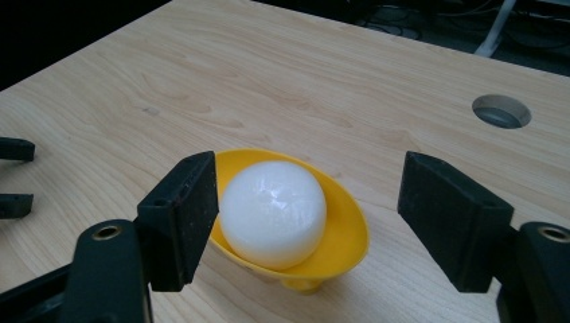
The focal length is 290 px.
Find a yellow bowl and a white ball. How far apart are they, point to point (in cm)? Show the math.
Yellow bowl: at (339, 253), depth ≈ 17.4 cm
White ball: at (273, 205), depth ≈ 16.9 cm
Gap across the image ≈ 4.9 cm
Depth gap = 17.4 − 16.9 = 0.5 cm
Distance = √(gap across the image² + depth gap²) = √(4.9² + 0.5²) = 4.9 cm
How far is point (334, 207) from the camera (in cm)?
18.9
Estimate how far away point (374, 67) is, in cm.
34.7
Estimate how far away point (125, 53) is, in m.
0.43
